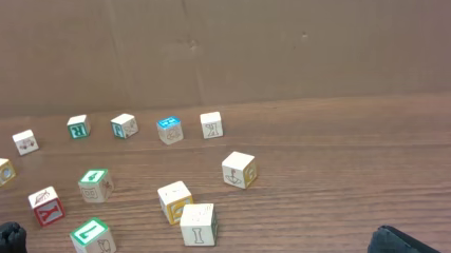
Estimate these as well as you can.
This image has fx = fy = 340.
- Someone behind the camera has a finger on the whitish cube at 241,172. Should I tell them to slide it left or right to reach the wooden cube at 93,240? Answer in JSON.
- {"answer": "left"}
- To slide the green-faced cube at 95,185 horizontally in the image until it touches the whitish cube at 241,172, which way does the green-faced cube at 95,185 move, left or right? Answer in JSON.
- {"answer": "right"}
- Swinging the camera right or left: which one points it more at the wooden cube at 93,240? Answer in JSON.
- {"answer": "left"}
